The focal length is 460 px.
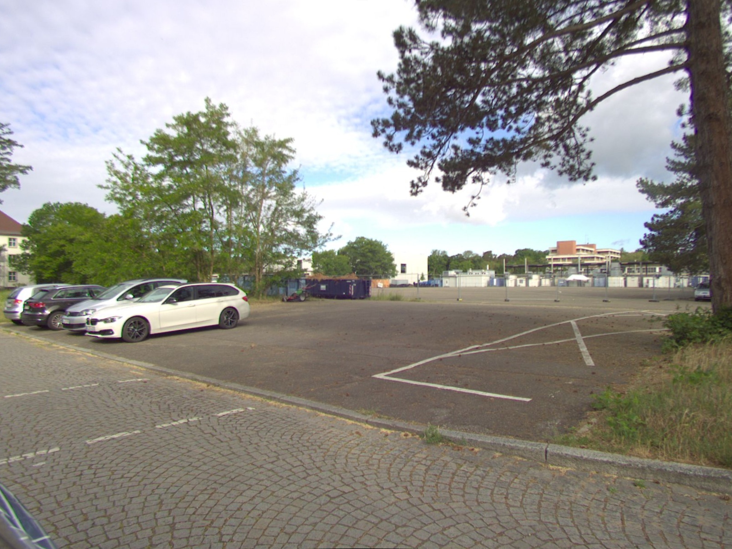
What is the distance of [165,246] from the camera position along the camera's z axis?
21843 mm

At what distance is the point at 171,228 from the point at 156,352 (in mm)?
12651

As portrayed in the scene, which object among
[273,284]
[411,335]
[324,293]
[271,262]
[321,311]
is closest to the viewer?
[411,335]

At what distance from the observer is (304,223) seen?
88.2 feet

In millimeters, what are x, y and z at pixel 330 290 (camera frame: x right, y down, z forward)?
(-2909, 1279, 36731)

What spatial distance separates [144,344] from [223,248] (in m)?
14.7

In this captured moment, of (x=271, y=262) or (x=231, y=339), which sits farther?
(x=271, y=262)

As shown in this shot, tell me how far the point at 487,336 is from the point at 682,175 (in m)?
43.0

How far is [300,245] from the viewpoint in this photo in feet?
84.3

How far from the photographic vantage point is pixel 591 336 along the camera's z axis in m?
10.6

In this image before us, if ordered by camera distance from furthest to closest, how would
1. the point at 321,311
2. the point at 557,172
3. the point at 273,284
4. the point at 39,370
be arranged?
1. the point at 273,284
2. the point at 321,311
3. the point at 557,172
4. the point at 39,370

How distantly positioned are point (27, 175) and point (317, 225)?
62.9 metres

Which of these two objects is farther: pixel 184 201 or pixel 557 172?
pixel 184 201

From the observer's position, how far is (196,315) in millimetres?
13080

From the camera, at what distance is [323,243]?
28162 mm

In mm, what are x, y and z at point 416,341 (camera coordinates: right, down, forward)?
(1147, 1516, 10542)

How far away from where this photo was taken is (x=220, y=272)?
2521 cm

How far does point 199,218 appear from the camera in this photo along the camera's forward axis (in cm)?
2091

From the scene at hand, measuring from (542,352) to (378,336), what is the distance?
431cm

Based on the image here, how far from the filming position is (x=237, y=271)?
2537cm

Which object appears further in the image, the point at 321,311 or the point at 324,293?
the point at 324,293

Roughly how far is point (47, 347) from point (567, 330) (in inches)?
530

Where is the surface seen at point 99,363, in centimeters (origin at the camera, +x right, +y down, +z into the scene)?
(-547, 176, 935)
